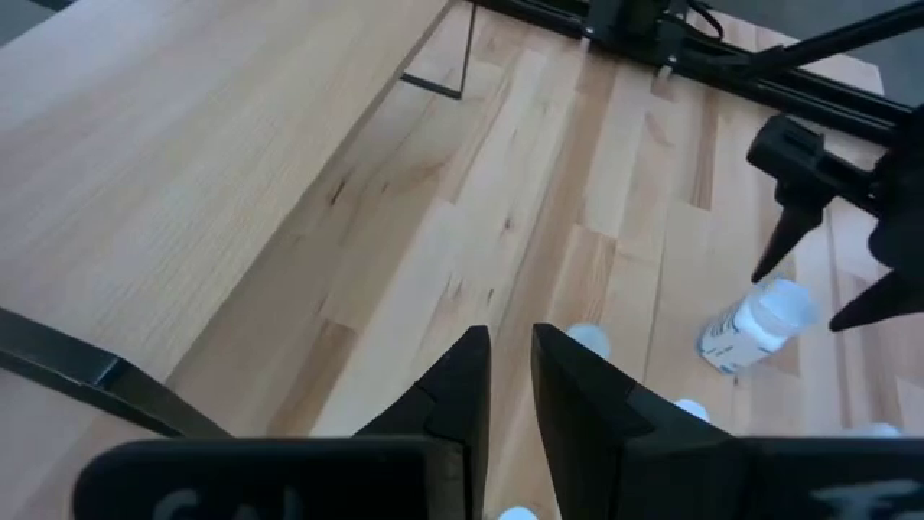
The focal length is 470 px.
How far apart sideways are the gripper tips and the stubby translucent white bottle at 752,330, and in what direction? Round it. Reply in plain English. I'd say 8 inches to the right.
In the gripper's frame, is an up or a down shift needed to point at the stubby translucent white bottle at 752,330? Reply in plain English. You'd move down.
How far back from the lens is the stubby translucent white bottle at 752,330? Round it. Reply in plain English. About 13 inches from the camera.
